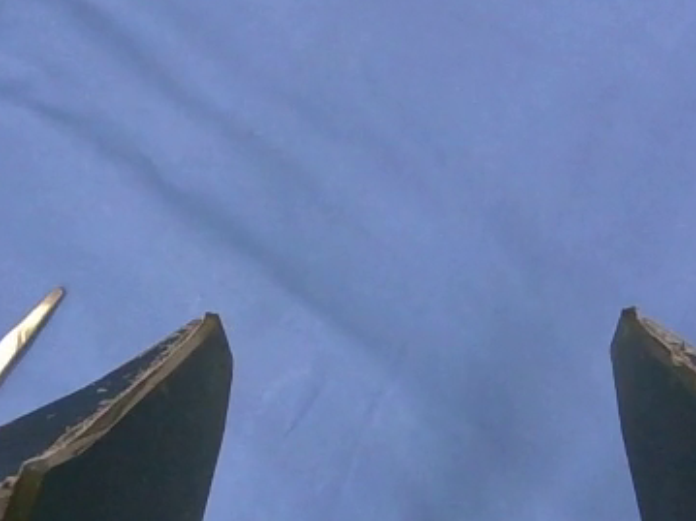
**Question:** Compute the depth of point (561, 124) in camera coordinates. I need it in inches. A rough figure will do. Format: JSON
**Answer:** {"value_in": 13}

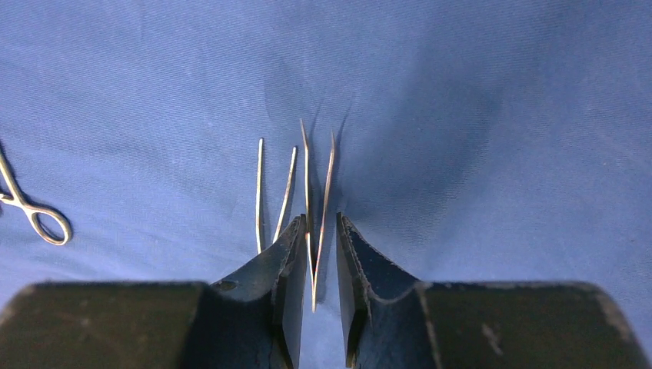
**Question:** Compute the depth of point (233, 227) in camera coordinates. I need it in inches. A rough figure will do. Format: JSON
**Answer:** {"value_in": 7}

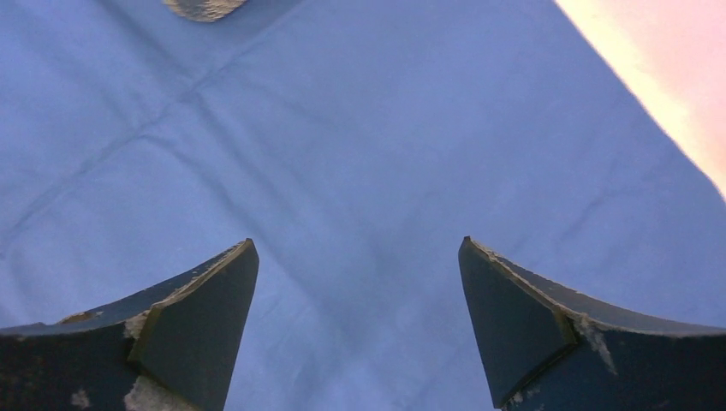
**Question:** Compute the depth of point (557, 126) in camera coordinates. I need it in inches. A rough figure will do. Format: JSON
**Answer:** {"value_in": 15}

